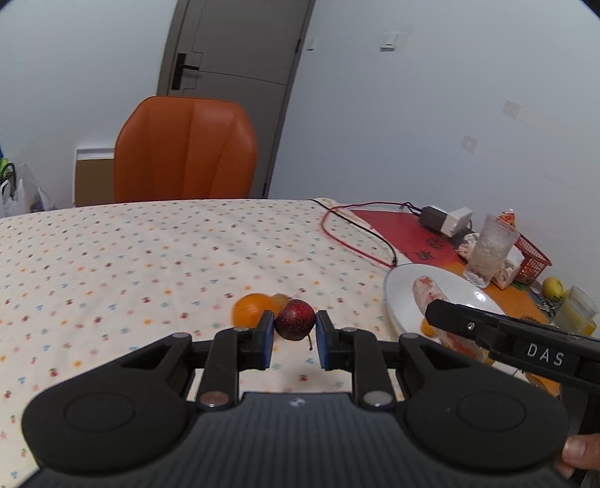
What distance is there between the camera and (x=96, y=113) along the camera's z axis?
47.46 inches

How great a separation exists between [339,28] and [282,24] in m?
0.449

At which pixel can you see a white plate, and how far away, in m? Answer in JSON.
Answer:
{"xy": [403, 289], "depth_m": 0.341}

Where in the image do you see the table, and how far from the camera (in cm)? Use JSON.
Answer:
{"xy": [113, 263], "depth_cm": 28.2}

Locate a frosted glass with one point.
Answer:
(491, 248)

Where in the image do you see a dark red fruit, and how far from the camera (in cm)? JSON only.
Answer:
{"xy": [295, 319], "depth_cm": 14.6}

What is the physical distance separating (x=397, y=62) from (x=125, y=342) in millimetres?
1308

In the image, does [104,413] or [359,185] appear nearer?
[104,413]

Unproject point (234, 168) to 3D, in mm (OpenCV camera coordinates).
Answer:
(-204, -272, 880)

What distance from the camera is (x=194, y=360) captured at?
3.63 inches

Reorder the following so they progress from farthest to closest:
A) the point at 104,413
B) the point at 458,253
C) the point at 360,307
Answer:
1. the point at 458,253
2. the point at 360,307
3. the point at 104,413

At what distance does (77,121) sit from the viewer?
1.157 metres

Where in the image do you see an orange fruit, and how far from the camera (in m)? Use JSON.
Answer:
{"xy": [252, 309], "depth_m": 0.235}

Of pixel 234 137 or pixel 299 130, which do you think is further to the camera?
pixel 299 130

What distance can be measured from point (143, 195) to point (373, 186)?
0.932 meters

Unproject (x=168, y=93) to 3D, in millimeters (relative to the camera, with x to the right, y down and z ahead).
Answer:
(-782, -958, 1375)

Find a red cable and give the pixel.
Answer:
(329,234)

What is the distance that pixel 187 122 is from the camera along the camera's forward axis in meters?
0.833

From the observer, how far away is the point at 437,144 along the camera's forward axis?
0.874m

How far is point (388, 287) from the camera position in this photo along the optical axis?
1.024 feet

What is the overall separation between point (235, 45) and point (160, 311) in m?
1.782

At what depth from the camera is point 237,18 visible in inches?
49.93

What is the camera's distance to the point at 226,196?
2.990 ft
